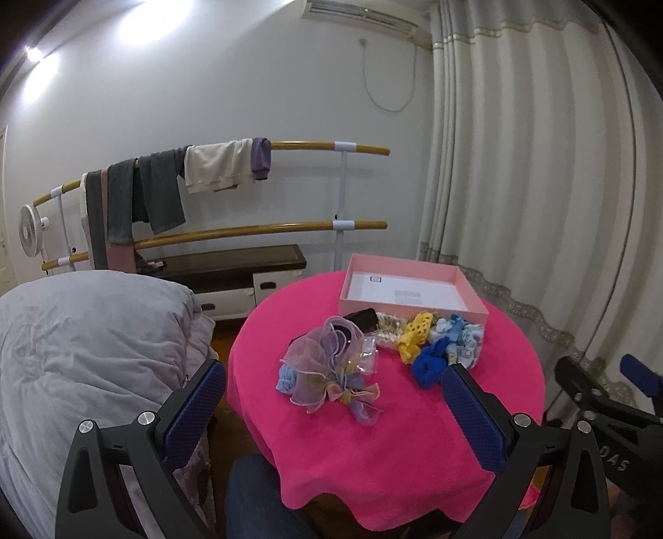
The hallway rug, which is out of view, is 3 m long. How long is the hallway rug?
The hallway rug is 3 m long.
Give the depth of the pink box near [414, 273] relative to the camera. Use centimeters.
62.4 cm
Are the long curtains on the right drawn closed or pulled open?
The curtains are drawn closed.
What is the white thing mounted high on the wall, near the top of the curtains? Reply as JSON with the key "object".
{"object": "air conditioner"}
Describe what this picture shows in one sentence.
A bedroom with a round table under a bright pink cloth holding a box and colourful hair accessories, beside a bed, with clothes hung on a wooden rail and long curtains behind, and black gripper jaws in the foreground.
